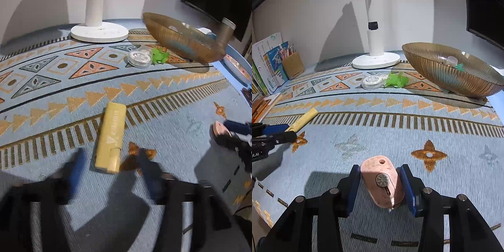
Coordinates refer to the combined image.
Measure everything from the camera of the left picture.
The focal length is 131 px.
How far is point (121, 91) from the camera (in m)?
0.184
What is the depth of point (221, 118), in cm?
17.7
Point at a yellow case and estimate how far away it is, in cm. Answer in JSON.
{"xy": [110, 136], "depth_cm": 13.0}
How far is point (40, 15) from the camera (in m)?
0.267
